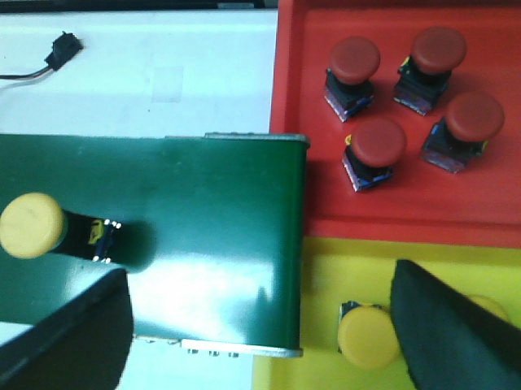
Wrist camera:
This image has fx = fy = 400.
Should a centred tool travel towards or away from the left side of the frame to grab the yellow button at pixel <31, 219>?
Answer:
towards
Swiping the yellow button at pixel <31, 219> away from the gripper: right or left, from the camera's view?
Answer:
left
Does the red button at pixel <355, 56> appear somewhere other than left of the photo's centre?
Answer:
yes
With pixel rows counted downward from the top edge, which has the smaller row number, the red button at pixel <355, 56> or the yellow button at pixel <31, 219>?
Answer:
the red button
